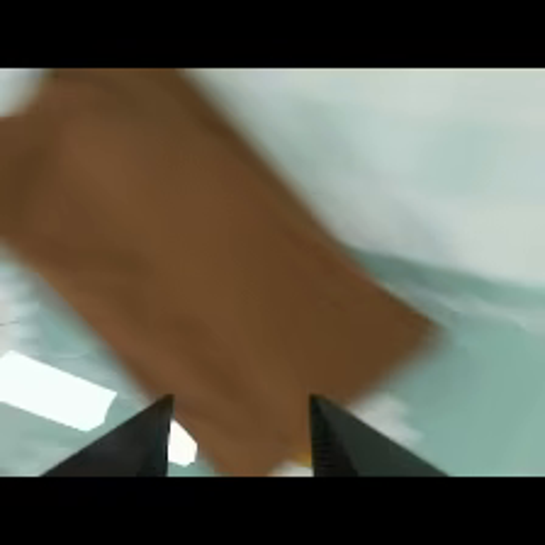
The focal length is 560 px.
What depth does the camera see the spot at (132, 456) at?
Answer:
Roughly 14.2 cm from the viewpoint.
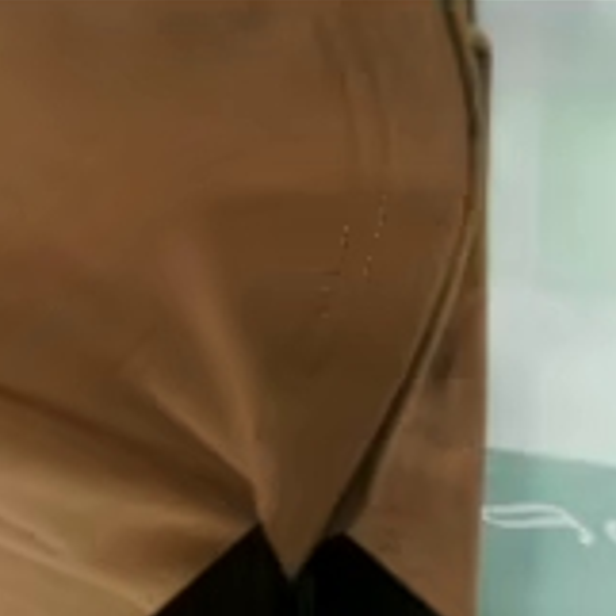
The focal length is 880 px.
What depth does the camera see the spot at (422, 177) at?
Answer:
Roughly 18.0 cm from the viewpoint.
